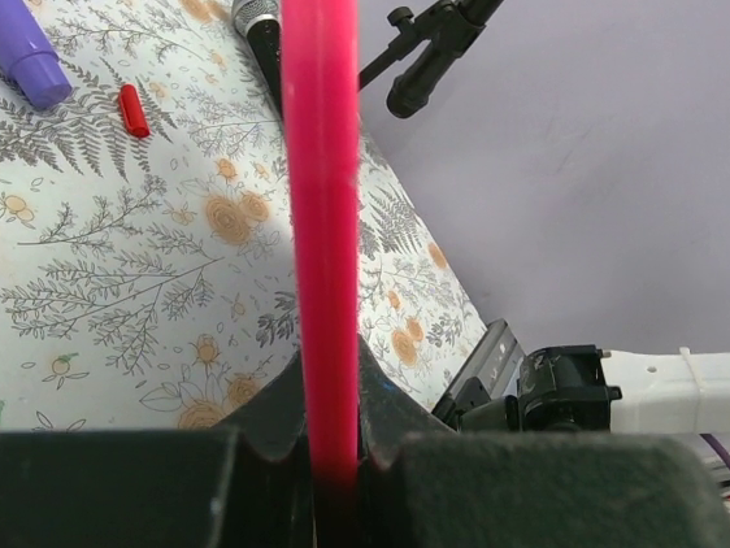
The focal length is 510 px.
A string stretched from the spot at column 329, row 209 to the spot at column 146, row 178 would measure 33.6 centimeters.
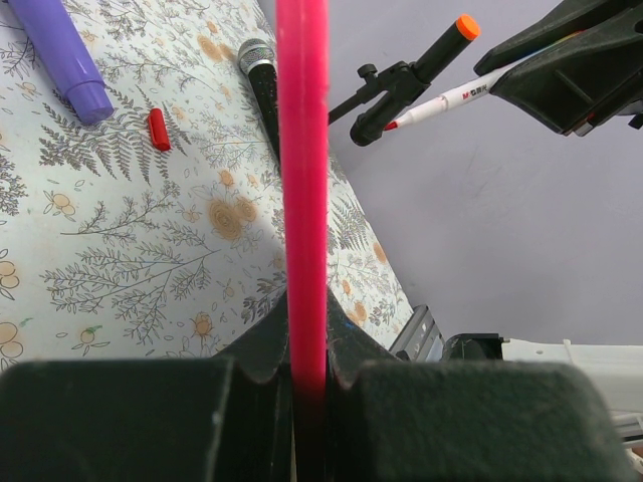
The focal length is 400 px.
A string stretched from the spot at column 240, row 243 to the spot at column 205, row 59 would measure 25.6 centimeters.
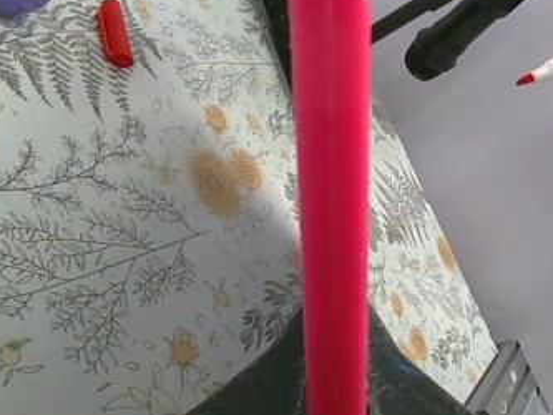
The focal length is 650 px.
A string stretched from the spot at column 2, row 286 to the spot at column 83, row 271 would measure 4.0 centimeters.
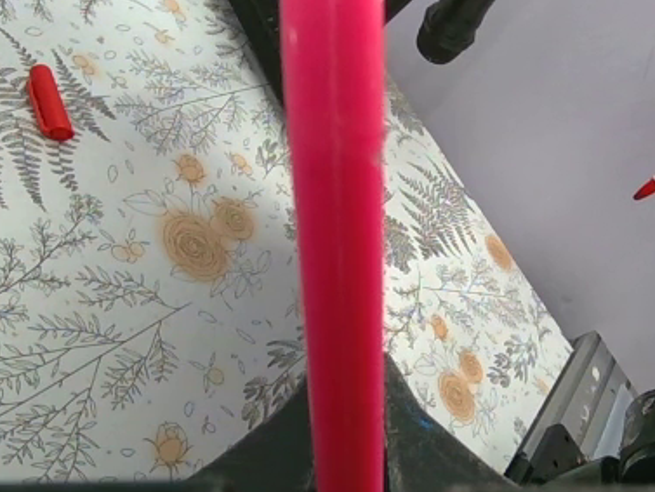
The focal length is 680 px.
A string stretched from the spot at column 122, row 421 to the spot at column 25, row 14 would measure 23.4 centimeters.
